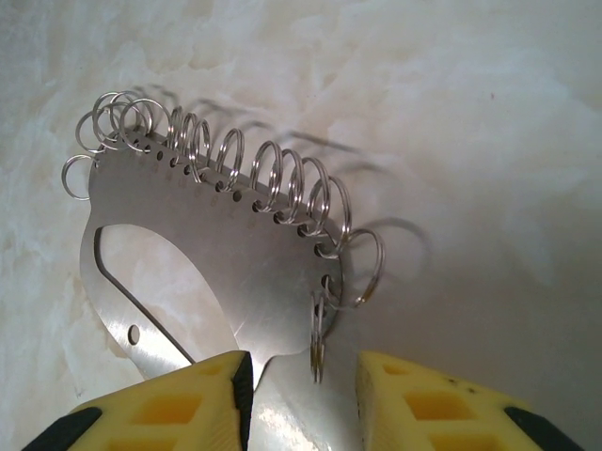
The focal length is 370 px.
Based on the wrist camera, what up or down move of the end effector aligns it with the metal plate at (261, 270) in millimetres? A rough figure will do. up 8mm
If we only count the gripper's forward direction, how far is the metal plate from the fingertips in millimetres? A rough figure will do. 34mm
how much left or right till im lined up with the metal plate
Give it in millimetres. A rough figure will do. left 13mm
